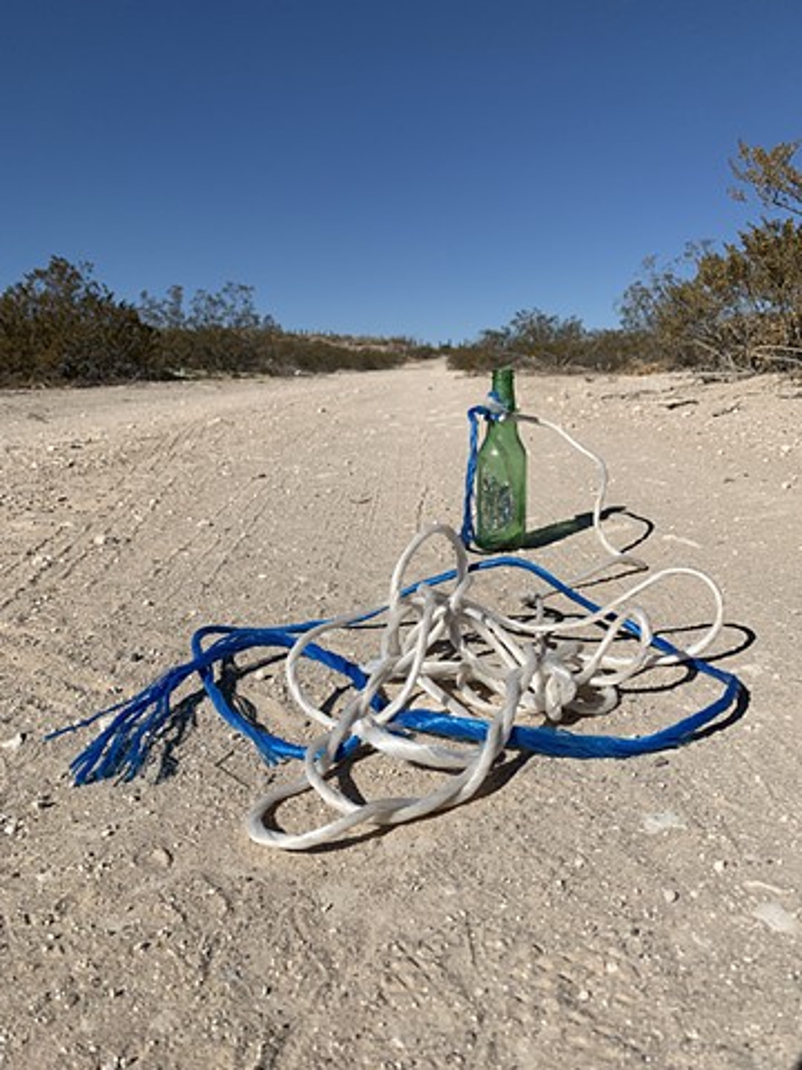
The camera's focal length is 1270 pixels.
The z-distance from the camera to the spot at (495, 576) is 60.5 inches.
Comparing the green glass bottle located at (502, 475) and the white rope located at (462, 685), the more distant object is the green glass bottle.
When the rope tangle located at (444, 672) and the spot at (622, 814) are compared by camera distance, the farther is the rope tangle located at (444, 672).
